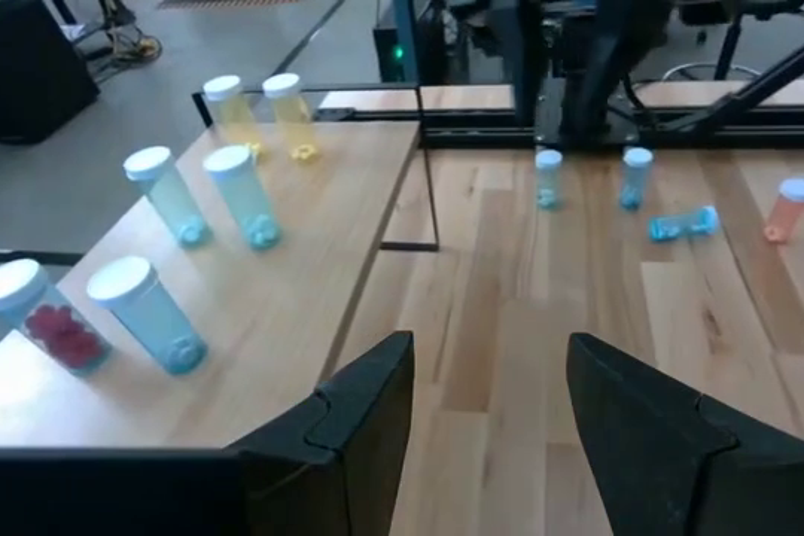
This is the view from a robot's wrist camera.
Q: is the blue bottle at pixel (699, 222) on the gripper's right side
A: Yep
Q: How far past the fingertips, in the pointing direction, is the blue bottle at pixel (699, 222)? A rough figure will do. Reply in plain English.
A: Along the tool axis, the blue bottle at pixel (699, 222) sits beyond the tool tip by 37 cm.
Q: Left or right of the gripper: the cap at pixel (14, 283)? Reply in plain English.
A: For alignment with the cap at pixel (14, 283), the direction of travel is left.
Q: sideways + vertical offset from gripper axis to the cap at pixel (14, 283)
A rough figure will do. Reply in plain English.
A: The sideways and vertical offset from the gripper's axis to the cap at pixel (14, 283) is 21 cm to the left and 2 cm down.
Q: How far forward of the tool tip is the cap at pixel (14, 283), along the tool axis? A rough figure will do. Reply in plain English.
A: Along the tool axis, the cap at pixel (14, 283) sits beyond the tool tip by 10 cm.
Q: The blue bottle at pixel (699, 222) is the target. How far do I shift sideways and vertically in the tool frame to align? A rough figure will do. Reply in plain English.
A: To line the gripper up with the blue bottle at pixel (699, 222) in its own frame, it should move 23 cm to the right and 6 cm down.
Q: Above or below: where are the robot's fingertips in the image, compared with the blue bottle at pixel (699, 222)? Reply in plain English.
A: The robot's fingertips appear below the blue bottle at pixel (699, 222) in the image.
